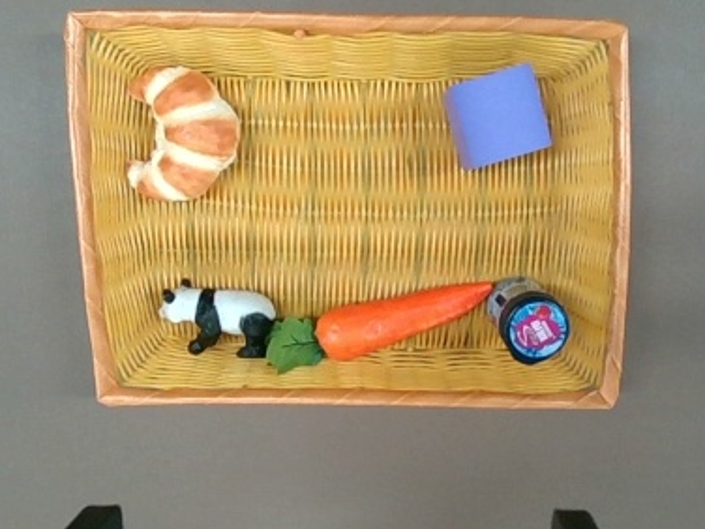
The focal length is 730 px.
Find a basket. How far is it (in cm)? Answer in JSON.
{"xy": [345, 203], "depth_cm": 58.2}
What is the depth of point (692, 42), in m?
0.573
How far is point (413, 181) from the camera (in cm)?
58.1
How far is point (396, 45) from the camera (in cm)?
52.5
